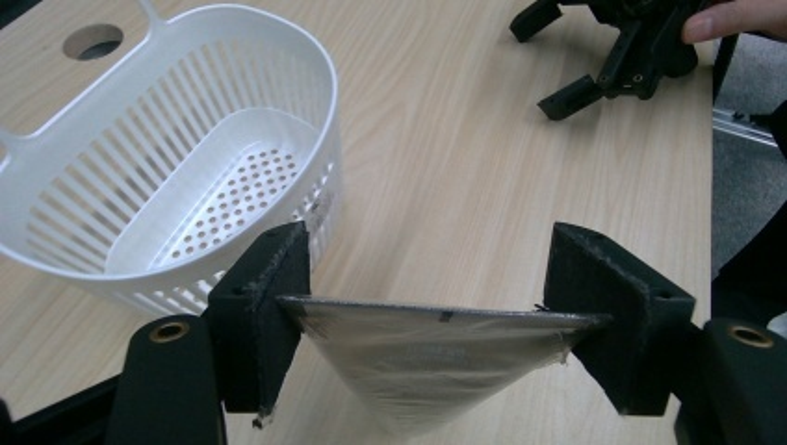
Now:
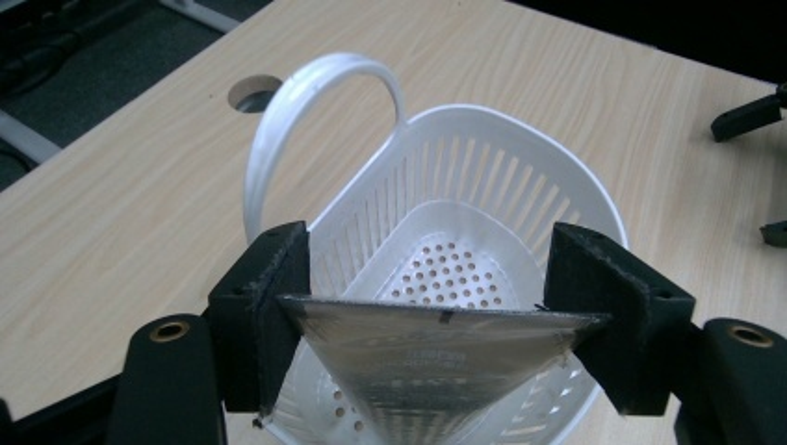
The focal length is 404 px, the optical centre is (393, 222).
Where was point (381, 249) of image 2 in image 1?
[192, 156]
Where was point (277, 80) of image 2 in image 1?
[116, 29]
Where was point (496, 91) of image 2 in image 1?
[328, 18]
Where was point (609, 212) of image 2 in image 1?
[330, 74]
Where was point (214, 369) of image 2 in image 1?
on the gripper
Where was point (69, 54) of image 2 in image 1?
out of view
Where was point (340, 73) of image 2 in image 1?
out of view
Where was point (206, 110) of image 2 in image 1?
[41, 61]
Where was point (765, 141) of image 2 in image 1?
[561, 39]
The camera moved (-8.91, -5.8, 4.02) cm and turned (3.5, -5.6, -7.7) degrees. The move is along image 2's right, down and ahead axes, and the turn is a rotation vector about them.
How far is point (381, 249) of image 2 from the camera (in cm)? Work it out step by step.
Match in image 1: (192, 156)
Lens distortion: small
Corrected for the turn = (192, 156) rotated by (-3.5, 5.6, 7.7) degrees = (249, 161)
Shift in x = 249 - 381 = -132 px
Pixels from centre = 249 - 393 = -144 px
Depth = (focal length × move right - pixels from centre × move ahead) / shift = (404 × (-8.91) - (-144) × 4.02) / (-132) = (-3599.64 - (-578.88)) / (-132) = -3020.76 / (-132) = 22.9 cm
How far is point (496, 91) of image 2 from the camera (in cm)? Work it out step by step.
Match in image 1: (328, 18)
Lens distortion: small
Corrected for the turn = (328, 18) rotated by (-3.5, 5.6, 7.7) degrees = (394, 45)
Shift in x = 394 - 496 = -102 px
Pixels from centre = 394 - 393 = 1 px
Depth = (focal length × move right - pixels from centre × move ahead) / shift = (404 × (-8.91) - 1 × 4.02) / (-102) = (-3599.64 - 4.02) / (-102) = -3603.66 / (-102) = 35.3 cm
